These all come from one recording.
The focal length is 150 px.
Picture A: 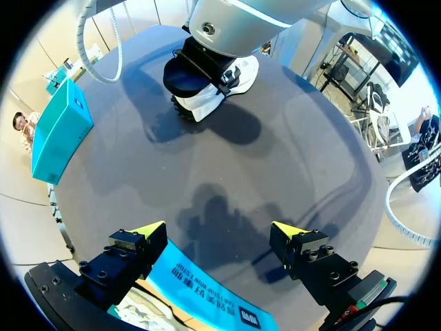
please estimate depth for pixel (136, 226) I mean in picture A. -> 27.0 cm
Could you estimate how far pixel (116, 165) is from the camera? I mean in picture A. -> 30.7 cm
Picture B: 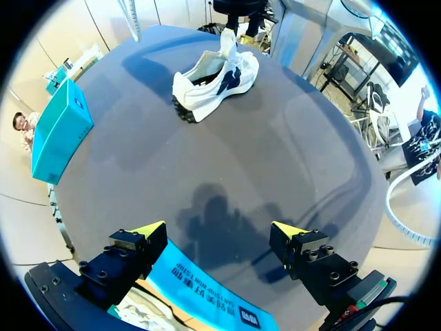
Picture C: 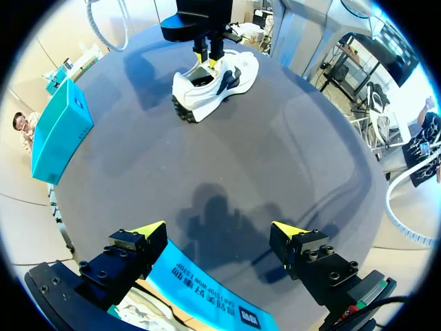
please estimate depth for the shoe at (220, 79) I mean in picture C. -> 26.9 cm
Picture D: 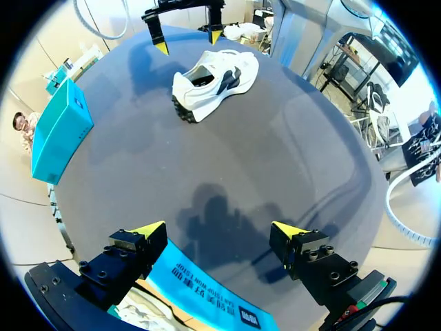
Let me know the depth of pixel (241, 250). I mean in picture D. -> 26.3 cm
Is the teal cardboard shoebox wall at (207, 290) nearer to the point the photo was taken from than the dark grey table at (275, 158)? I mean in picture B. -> Yes
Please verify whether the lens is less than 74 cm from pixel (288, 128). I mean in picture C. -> Yes
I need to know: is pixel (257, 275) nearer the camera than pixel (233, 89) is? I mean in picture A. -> Yes
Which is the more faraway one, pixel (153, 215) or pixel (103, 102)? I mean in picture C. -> Pixel (103, 102)
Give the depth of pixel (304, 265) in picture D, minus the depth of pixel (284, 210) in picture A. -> -23.0 cm
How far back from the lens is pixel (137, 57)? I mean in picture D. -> 43.3 cm
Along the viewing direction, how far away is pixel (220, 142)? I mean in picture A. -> 32.0 cm
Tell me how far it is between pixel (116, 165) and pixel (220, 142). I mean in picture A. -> 27.0 cm
